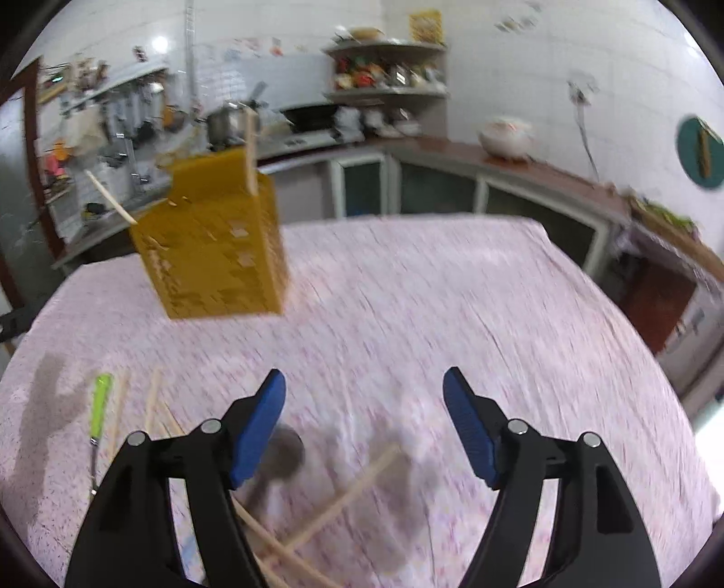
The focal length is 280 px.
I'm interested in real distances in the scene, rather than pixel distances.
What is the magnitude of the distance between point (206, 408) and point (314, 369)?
0.101m

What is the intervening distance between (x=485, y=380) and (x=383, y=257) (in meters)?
0.206

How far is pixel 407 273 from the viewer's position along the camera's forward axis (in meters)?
0.331

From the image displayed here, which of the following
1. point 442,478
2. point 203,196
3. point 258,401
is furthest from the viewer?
point 203,196

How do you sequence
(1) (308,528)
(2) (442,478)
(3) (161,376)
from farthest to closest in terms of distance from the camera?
(3) (161,376), (2) (442,478), (1) (308,528)

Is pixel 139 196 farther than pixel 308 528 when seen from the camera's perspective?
Yes

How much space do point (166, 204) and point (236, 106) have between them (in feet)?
2.979

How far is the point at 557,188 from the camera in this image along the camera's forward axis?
69.6 cm

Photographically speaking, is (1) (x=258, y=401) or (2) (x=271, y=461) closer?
(1) (x=258, y=401)

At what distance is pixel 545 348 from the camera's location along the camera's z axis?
8.98 inches

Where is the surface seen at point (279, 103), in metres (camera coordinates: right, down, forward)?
(-0.475, -1.111, 1.265)

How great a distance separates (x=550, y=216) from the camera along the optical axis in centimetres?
76.8

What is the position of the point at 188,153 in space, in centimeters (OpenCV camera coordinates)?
(-88.7, -73.2, 107.8)

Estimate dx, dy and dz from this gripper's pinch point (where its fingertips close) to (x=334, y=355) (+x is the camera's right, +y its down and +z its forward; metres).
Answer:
(-0.026, 0.015, 0.109)

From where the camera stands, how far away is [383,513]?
0.439ft

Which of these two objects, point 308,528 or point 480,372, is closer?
point 308,528

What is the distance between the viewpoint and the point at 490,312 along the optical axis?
272 millimetres

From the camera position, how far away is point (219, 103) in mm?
1045

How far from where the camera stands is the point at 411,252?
1.204 feet

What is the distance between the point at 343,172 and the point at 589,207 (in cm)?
98.8

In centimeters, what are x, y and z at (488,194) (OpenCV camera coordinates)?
(47.3, -38.7, 92.3)

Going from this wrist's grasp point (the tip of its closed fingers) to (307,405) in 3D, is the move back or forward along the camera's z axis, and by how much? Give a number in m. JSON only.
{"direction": "forward", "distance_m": 0.071}

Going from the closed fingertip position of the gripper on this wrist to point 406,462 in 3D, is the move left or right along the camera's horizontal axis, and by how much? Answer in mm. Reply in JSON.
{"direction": "right", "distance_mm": 28}

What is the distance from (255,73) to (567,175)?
1676 millimetres

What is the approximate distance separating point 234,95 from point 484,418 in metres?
1.650

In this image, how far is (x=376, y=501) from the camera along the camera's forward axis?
0.462 feet

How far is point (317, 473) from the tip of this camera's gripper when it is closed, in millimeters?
91
